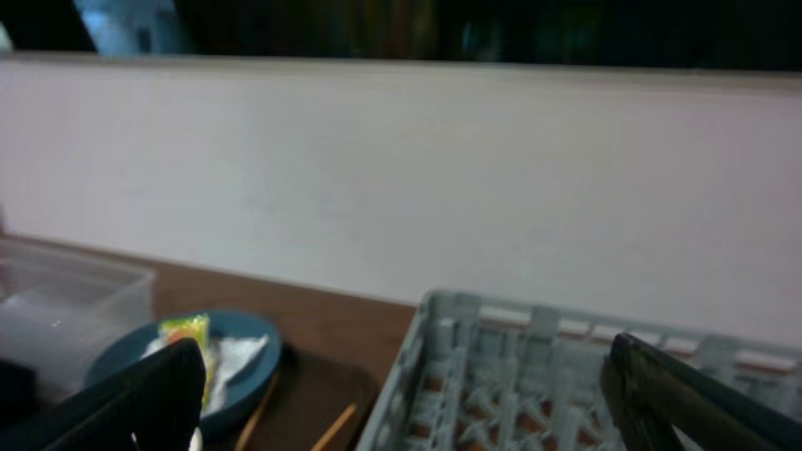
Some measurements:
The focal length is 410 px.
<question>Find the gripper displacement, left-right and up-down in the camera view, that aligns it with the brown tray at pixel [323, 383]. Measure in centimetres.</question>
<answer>left: 9.2 cm / down: 31.6 cm</answer>
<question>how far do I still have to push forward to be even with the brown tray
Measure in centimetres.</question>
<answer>about 30.0 cm</answer>
